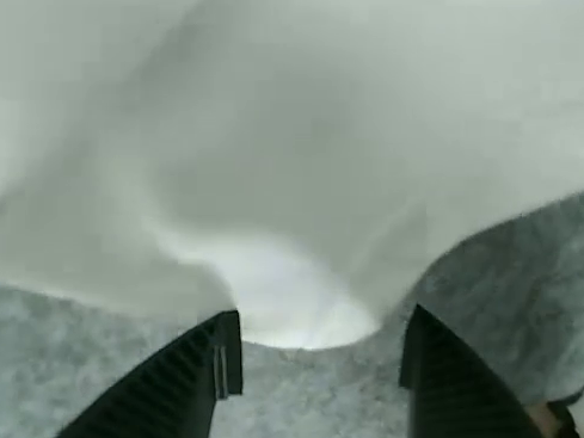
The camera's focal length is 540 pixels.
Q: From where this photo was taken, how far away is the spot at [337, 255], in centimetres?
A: The depth is 12.8 cm.
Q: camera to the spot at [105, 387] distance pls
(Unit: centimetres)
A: Maybe 13.1 cm.
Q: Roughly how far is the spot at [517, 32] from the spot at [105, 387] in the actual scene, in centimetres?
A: I'd say 12.2 cm.
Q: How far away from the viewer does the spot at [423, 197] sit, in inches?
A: 4.9 in, roughly.
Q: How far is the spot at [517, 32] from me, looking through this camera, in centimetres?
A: The camera is 11.1 cm from the spot at [517, 32].
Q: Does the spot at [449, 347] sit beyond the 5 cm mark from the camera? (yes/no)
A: Yes.
